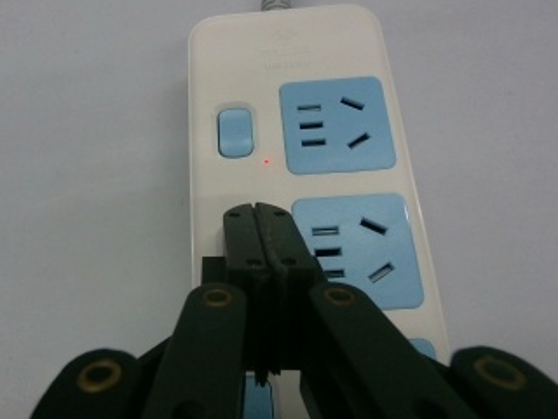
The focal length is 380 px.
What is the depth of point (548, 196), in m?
0.141
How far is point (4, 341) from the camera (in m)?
0.137
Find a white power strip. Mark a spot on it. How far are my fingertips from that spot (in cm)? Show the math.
Where the fingertips would meet: at (255, 234), depth ~ 11.4 cm
White power strip: at (299, 149), depth ~ 12.1 cm
Ahead = object depth - fingertip depth = 12.1 - 11.4 = 0.7 cm
Right of the fingertips ~ 1.5 cm
Down from the fingertips ~ -2.7 cm
Distance = sqrt(ahead**2 + right**2 + down**2) = sqrt(0.7**2 + 1.5**2 + (-2.7)**2) = 3.2 cm
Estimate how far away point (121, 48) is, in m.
0.175
